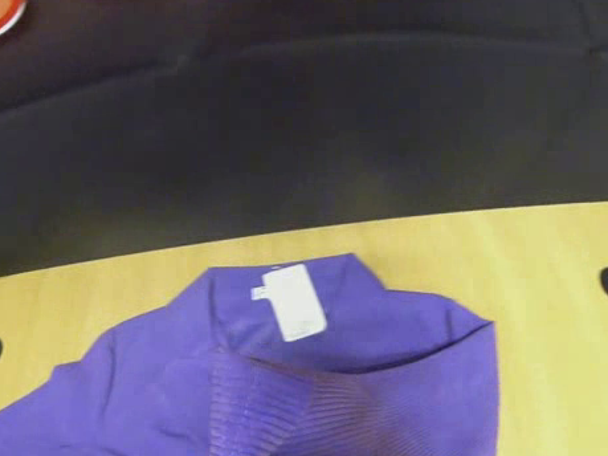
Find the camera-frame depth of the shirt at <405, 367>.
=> 37.8 cm
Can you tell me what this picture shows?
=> A purple garment with a white tag at its neckline lies on a yellow, wood-like surface, with a black area beyond it.
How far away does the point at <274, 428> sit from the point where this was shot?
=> 13.8 cm
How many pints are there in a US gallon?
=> There are eight pints in a US gallon.
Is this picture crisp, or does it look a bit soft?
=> It looks a bit soft, with little fine detail.
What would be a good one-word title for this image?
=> Clothing
